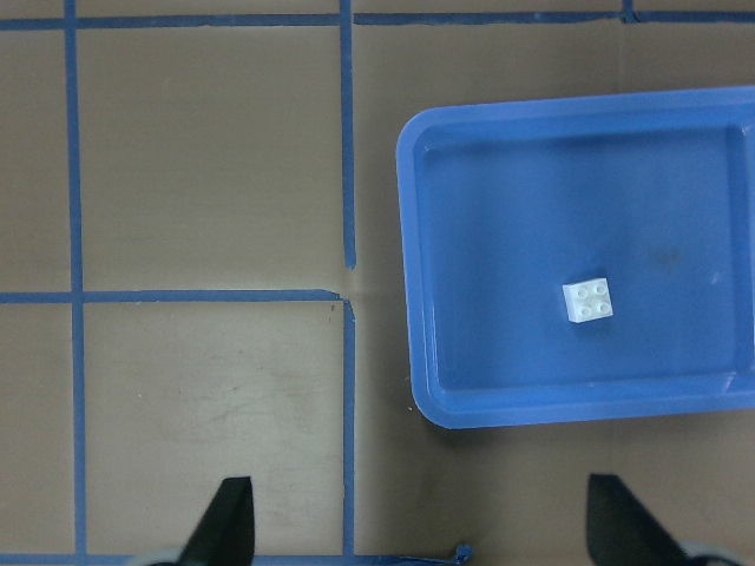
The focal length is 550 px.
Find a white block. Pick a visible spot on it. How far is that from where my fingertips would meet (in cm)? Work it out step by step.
Where the fingertips would meet: pixel (422, 481), depth ~ 16.0 cm
White block: pixel (588, 297), depth ~ 46.3 cm
Forward = object depth - fingertip depth = 46.3 - 16.0 = 30.3 cm
Right of the fingertips ~ 16.3 cm
Down from the fingertips ~ -4.7 cm
Total distance = sqrt(forward**2 + right**2 + down**2) = sqrt(30.3**2 + 16.3**2 + (-4.7)**2) = 34.7 cm
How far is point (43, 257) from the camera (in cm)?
48.0
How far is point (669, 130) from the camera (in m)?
0.48
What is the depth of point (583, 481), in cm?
49.0
